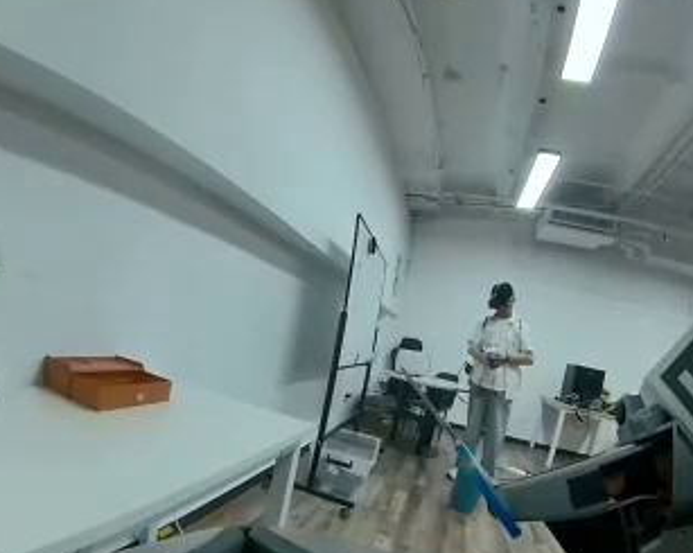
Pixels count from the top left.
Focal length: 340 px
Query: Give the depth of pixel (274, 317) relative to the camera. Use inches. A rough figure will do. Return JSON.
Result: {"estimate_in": 79}
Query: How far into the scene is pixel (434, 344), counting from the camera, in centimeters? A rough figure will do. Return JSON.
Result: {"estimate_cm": 557}
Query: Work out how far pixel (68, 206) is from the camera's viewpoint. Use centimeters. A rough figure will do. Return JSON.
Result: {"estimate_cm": 78}
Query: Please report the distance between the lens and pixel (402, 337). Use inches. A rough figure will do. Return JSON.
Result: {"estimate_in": 223}
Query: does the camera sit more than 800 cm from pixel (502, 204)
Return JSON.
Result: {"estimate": false}
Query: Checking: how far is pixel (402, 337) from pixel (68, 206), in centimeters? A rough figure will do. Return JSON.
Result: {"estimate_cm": 532}
